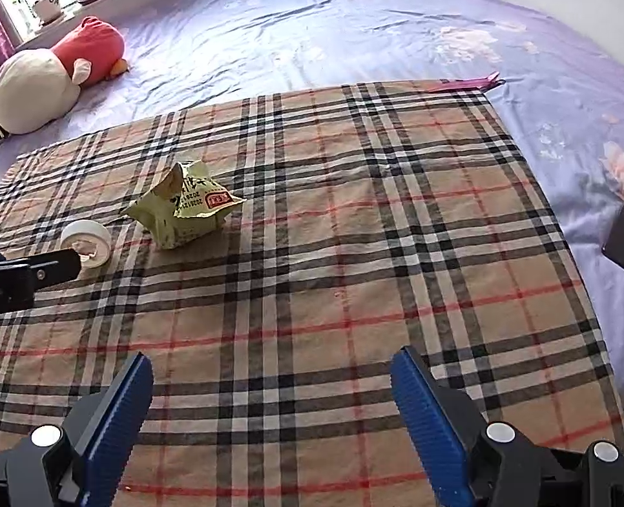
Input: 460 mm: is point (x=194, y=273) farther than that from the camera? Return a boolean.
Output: False
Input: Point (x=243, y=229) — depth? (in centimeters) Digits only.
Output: 26.8
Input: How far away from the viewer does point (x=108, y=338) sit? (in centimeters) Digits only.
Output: 22.4
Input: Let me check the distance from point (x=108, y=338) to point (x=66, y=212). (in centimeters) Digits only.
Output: 16.2
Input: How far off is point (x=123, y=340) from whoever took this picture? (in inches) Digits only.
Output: 8.8
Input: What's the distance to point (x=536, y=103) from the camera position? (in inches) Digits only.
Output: 27.9
